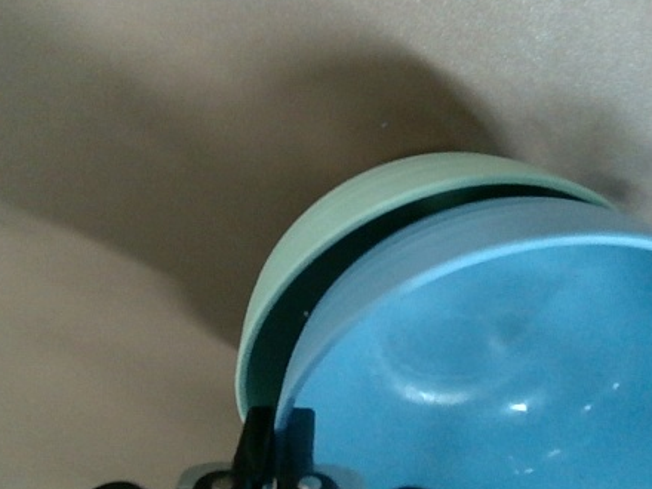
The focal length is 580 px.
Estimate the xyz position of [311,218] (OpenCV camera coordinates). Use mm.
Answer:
(-4, -8, 166)

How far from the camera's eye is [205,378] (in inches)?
9.63

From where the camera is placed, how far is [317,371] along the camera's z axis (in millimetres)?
175

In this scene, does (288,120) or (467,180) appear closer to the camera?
(467,180)

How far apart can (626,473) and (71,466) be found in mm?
233

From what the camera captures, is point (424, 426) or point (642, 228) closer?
point (642, 228)

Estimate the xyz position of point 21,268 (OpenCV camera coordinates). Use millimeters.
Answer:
(-109, 9, 202)

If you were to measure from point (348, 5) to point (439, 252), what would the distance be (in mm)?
83

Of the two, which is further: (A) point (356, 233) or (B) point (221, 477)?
(A) point (356, 233)

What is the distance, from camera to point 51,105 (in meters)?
0.171

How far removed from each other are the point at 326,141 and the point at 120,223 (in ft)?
0.250

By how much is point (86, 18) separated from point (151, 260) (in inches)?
3.32

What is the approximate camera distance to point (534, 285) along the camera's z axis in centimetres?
18.7

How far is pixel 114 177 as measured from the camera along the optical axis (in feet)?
0.613

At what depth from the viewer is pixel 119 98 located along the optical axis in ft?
0.566

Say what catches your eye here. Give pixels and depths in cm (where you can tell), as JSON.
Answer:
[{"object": "green bowl", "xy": [350, 230]}, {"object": "blue bowl", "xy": [534, 386], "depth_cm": 19.7}]

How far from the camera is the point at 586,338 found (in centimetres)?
18.5

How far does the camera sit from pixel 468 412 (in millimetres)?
202
